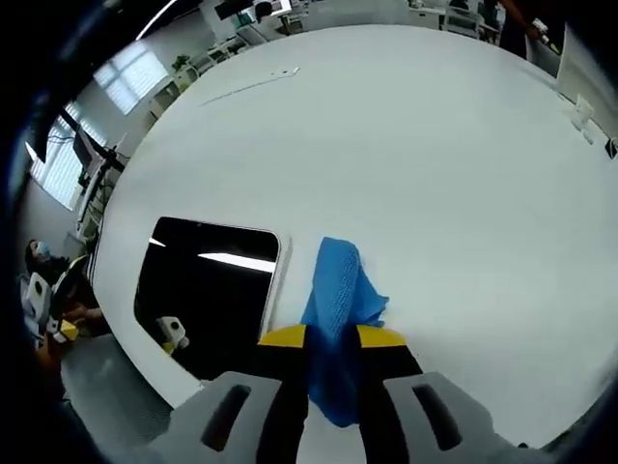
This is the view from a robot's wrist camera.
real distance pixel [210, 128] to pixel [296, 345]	391 mm
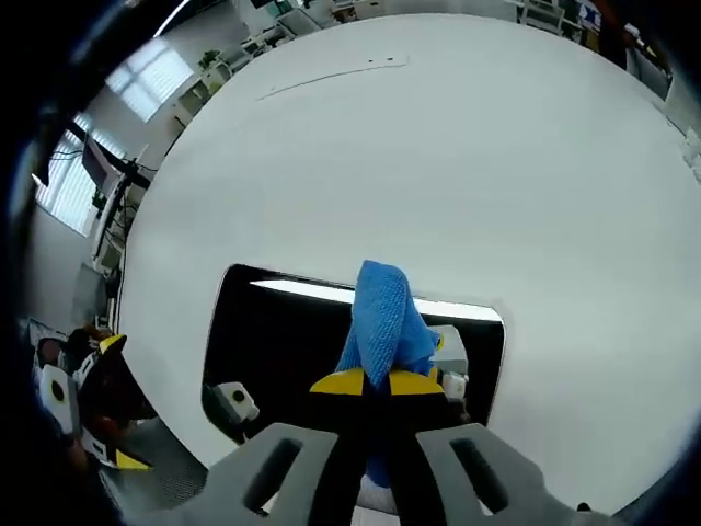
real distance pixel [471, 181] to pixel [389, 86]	197 mm
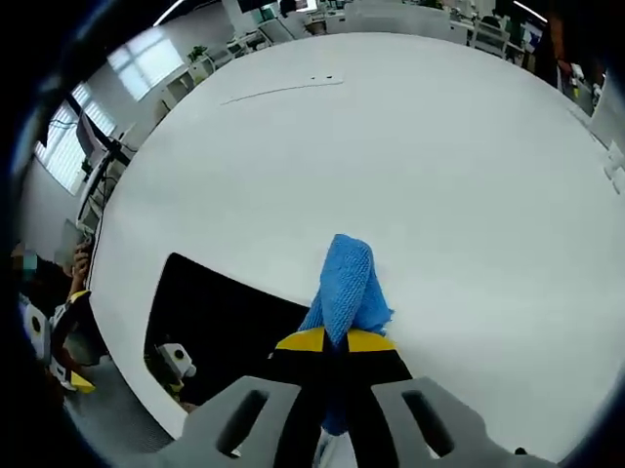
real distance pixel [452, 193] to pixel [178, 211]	328 mm
